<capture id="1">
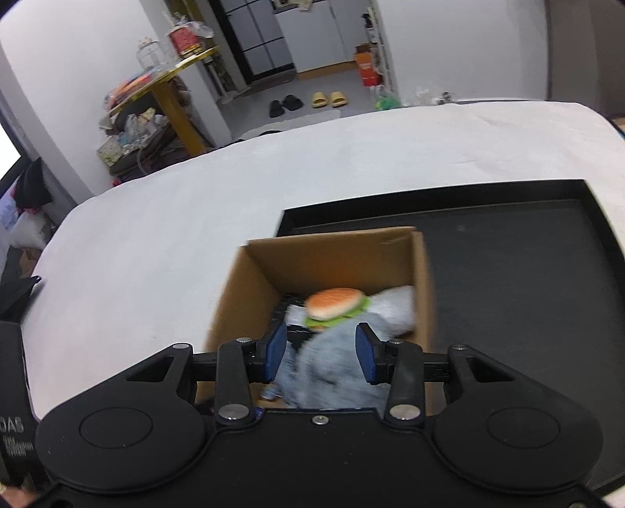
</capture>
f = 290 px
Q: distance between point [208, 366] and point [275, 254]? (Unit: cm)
15.8 cm
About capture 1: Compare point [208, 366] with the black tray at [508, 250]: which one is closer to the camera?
point [208, 366]
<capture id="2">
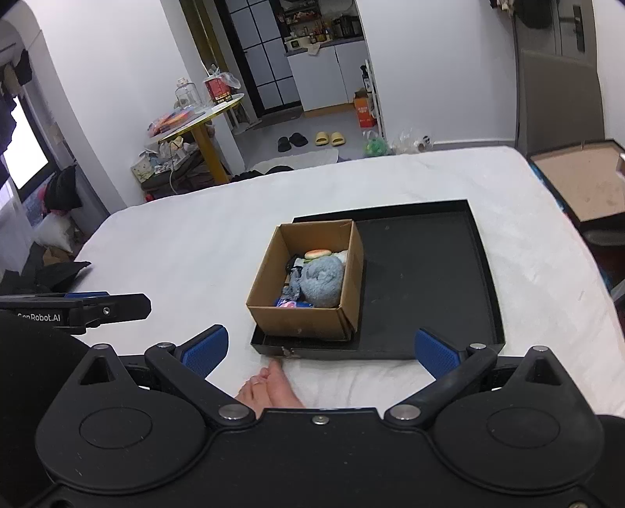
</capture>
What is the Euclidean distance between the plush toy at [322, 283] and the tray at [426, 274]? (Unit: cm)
18.8 cm
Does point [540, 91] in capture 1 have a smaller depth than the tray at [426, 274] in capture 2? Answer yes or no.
no
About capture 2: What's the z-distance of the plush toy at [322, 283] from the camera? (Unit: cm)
45.8 cm
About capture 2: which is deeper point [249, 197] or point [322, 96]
point [322, 96]
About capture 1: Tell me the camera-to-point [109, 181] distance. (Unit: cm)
126.1 cm
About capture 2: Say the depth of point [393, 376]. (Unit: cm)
39.0 cm
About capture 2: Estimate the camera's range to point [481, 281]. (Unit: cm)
44.7 cm
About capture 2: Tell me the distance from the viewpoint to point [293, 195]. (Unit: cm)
81.9 cm
